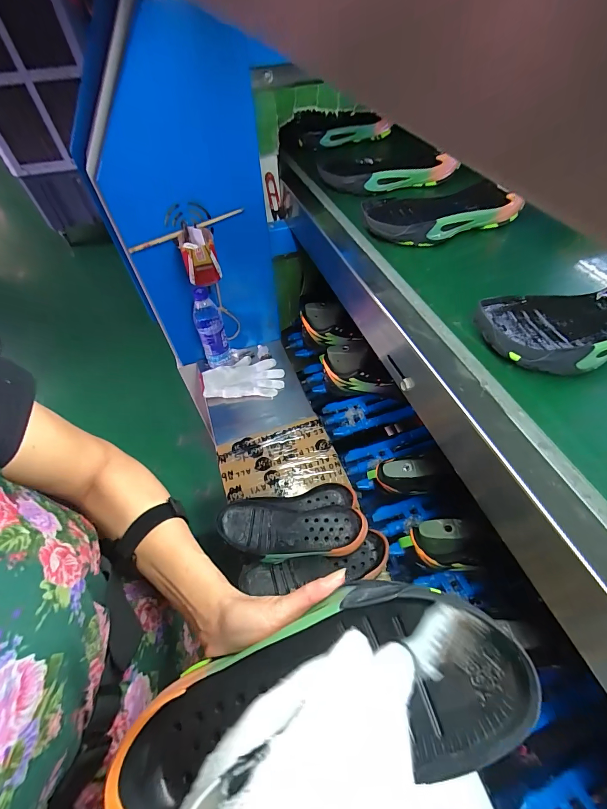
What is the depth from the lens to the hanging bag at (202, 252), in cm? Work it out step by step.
Opposite edges: (192, 225), (207, 287)
Real size parallel to the image plane ≈ 12.4 cm
Apparent size = √((207 − 192)² + (287 − 225)²) = 64 px
Focal length ≈ 340 px
Depth = focal length × real size / apparent size = 340 × 12.4 / 64 = 65.9 cm
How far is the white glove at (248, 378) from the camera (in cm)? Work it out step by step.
Opposite edges: (202, 378), (284, 376)
Real size parallel to the image plane ≈ 20.6 cm
Apparent size = √((284 − 202)² + (378 − 376)²) = 82 px
Depth = focal length × real size / apparent size = 340 × 20.6 / 82 = 85.4 cm
